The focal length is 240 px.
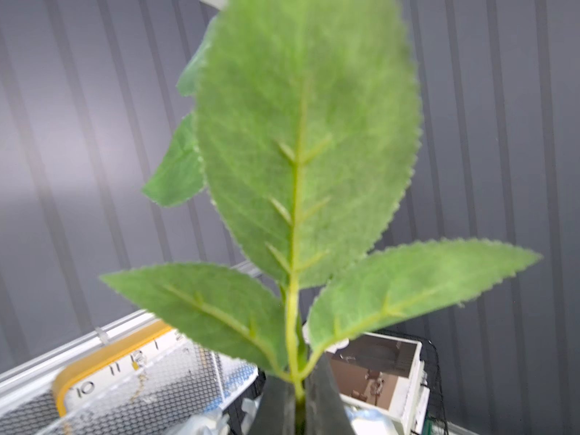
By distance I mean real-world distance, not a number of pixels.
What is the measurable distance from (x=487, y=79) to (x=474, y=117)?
0.183 feet

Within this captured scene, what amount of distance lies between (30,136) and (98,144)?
0.197 ft

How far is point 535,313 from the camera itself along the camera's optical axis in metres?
0.417

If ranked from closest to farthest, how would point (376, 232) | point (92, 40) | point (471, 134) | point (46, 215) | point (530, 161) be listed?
point (376, 232)
point (46, 215)
point (92, 40)
point (530, 161)
point (471, 134)

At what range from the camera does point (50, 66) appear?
0.294m

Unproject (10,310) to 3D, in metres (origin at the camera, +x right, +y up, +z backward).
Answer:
(-0.294, -0.091, -0.264)

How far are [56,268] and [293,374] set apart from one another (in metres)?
0.348

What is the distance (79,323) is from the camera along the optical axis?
0.301m

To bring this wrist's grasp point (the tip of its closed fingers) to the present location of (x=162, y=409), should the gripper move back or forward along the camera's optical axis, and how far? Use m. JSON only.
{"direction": "forward", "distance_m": 0.185}

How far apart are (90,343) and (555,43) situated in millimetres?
725

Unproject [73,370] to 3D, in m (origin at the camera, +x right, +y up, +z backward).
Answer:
(-0.230, -0.152, -0.264)

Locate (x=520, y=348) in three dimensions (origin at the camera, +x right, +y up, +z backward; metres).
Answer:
(0.431, -0.229, -0.443)

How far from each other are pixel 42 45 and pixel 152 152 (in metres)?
0.150

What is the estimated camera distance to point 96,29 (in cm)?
32.8

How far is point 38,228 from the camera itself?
0.924ft

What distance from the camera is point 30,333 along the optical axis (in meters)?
0.273

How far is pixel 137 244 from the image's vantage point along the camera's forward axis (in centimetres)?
35.0

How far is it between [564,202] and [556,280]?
0.121 m

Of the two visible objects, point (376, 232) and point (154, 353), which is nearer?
point (376, 232)

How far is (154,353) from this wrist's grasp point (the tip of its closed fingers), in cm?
28.9

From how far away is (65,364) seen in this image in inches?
10.91

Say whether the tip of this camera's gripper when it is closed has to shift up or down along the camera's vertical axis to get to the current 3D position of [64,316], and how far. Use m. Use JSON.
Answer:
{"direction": "down", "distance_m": 0.059}

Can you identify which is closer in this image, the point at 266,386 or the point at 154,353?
the point at 266,386

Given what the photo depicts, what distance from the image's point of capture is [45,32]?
0.292 metres

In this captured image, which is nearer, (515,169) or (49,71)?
(49,71)

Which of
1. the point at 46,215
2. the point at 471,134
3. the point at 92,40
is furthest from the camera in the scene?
the point at 471,134

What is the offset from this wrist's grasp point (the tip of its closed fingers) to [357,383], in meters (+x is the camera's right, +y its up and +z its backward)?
(0.112, -0.211, -0.313)
